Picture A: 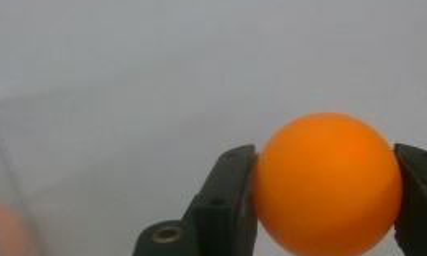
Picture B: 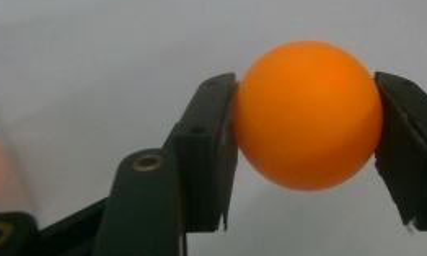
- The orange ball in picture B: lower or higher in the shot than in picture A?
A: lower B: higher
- B
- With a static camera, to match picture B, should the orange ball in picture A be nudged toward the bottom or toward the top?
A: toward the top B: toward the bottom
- A
